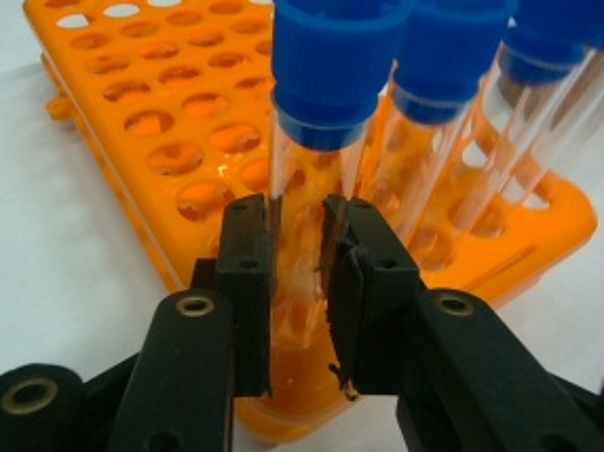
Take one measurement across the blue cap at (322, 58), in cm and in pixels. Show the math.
Actual size ≈ 1.4 cm
Endpoints: (273, 58), (391, 58)
Size in the image = 391 - 273 = 118 px
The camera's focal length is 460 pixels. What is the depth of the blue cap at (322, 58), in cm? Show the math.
Depth = focal length × actual size / size in the image = 460 × 1.4 / 118 = 5.5 cm
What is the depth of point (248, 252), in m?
0.08
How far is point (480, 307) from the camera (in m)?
0.07
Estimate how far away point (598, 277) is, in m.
0.18
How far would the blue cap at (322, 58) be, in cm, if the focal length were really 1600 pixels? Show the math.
Depth = focal length × actual size / size in the image = 1600 × 1.4 / 118 = 19.0 cm
